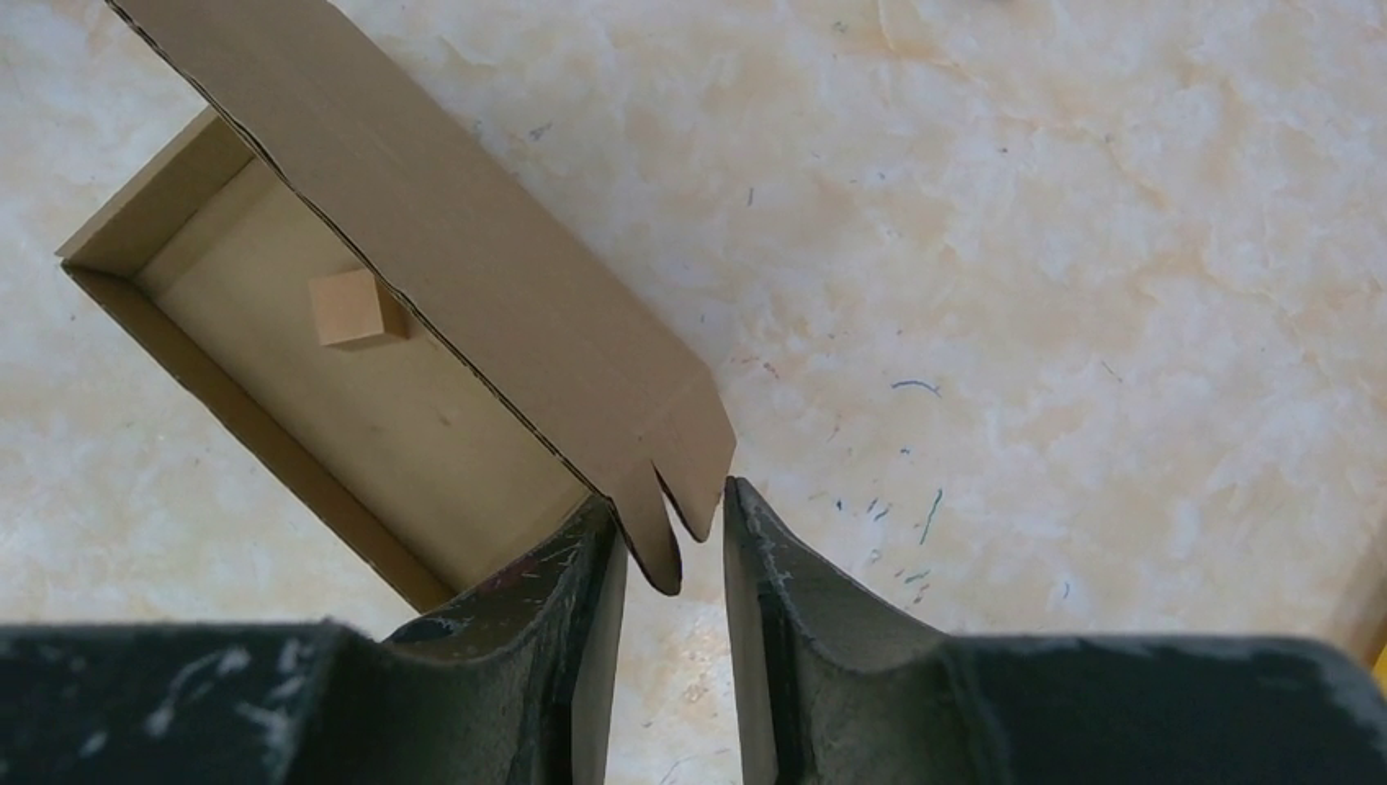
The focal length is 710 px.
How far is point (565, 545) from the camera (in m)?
0.104
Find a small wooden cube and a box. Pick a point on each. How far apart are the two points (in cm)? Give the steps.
Small wooden cube: pixel (359, 314), depth ≈ 25.8 cm
Box: pixel (460, 399), depth ≈ 28.4 cm
Difference across the image ≈ 4.3 cm
Depth difference = 28.4 − 25.8 = 2.6 cm
Straight-line distance = √(difference across the image² + depth difference²) = √(4.3² + 2.6²) = 5.0 cm
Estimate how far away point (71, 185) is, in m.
0.281
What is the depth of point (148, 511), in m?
0.279
